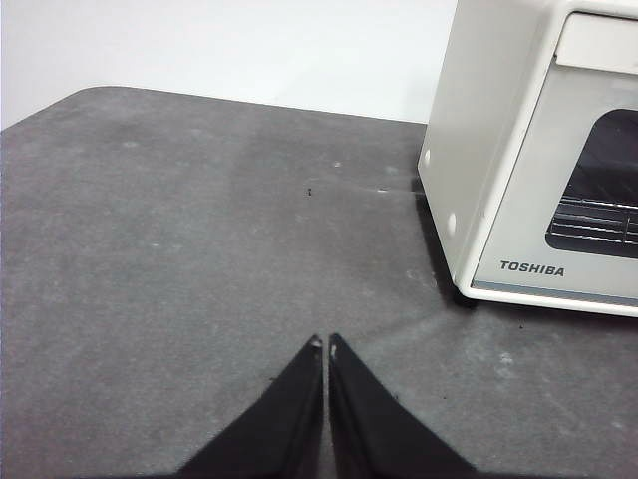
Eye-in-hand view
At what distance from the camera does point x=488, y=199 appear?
Approx. 265mm.
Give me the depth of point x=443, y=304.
Approx. 332mm.
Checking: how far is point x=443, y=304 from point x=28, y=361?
Approx. 264mm.
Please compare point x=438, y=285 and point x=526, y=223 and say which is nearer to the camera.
Point x=526, y=223.
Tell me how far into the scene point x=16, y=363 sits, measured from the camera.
Approx. 250mm.
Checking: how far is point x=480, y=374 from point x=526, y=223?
Approx. 96mm.
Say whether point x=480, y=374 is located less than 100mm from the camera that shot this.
Nope.
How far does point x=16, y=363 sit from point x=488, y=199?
Approx. 281mm.
